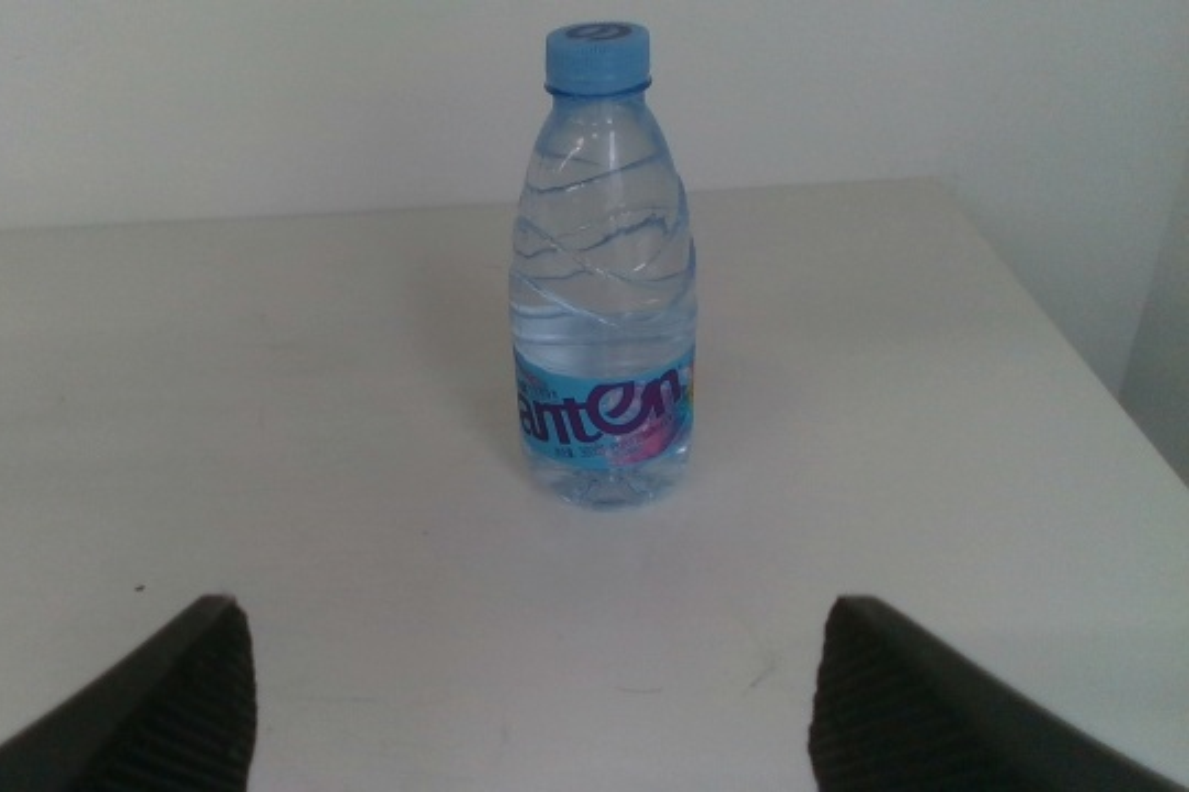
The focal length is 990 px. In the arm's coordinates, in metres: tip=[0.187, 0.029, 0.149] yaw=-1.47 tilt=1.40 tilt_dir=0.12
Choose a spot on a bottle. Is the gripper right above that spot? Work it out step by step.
Bottle: at (604, 276)
Where the gripper would land: below the image
Error right in the image ~ 0.026 m
Error up in the image ~ 0.204 m
Image right, in the arm's axes = (cos(yaw), sin(yaw)) = (cos(-1.47), sin(-1.47)) = (0.101, -0.995)
Image up, in the arm's axes = (-sin(yaw), cos(yaw)) = (0.995, 0.101)
Move = error right * image right + error up * image up = 0.026 * (0.101, -0.995) + 0.204 * (0.995, 0.101) = (0.206, -0.005) m
Goal = tip + move = (0.187, 0.029) + (0.206, -0.005) = (0.393, 0.024) m
Length of the move = sqrt(0.206**2 + (-0.005)**2) = 0.206 m
Lined up (within 0.02 m)? 0.206 >= 0.02, so no
